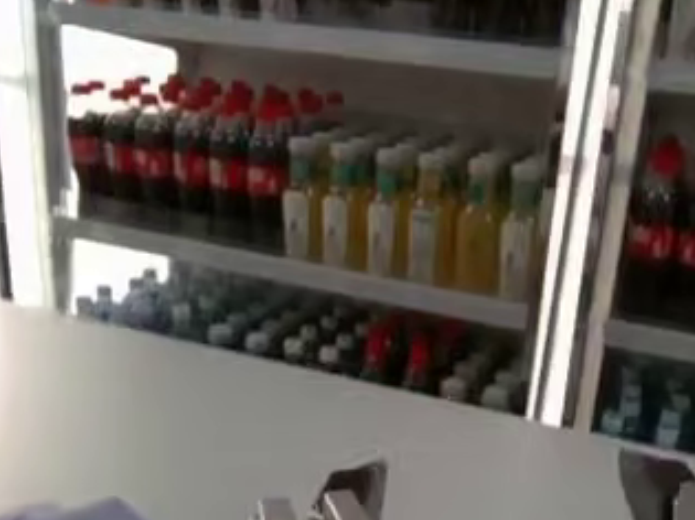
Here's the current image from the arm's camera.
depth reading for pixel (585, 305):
3 feet
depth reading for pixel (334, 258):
4 feet
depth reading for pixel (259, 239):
4 feet
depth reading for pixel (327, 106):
5 feet
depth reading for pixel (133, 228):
4 feet
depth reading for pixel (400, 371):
4 feet
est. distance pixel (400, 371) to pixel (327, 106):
2 feet
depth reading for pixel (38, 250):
8 feet
